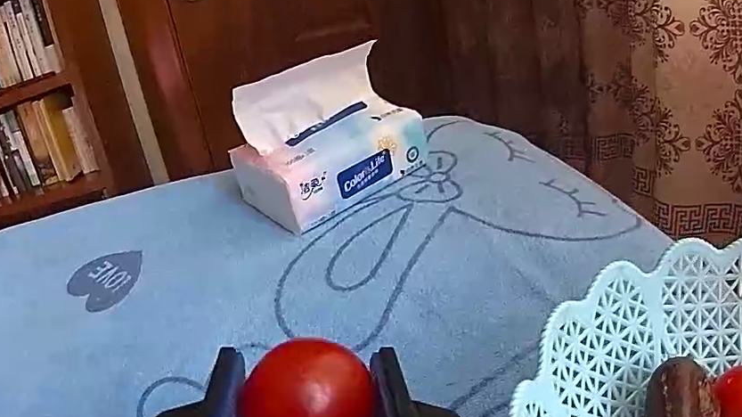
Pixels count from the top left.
Would light from a torch held at the dark brown fruit at x=681, y=410 have to travel left or right across the picture to reach the tissue pack?
left
The small red tomato at x=741, y=390 would end up on which side, right or left, if the picture were turned through 360°?
right
Would a rightward swipe starting at the small red tomato at x=741, y=390, as seen by the camera, head toward the tissue pack?
no
Someone mistakenly called the bigger of these two the smaller one. Which did they call smaller, the tissue pack or the dark brown fruit at x=681, y=410?
the tissue pack
From a fixed spot the same distance from both, which of the dark brown fruit at x=681, y=410 or the tissue pack would need more zoom to fill the frame?
the dark brown fruit
Would lifting the dark brown fruit at x=681, y=410 straight up in the picture leave it on the left side of the image?
no
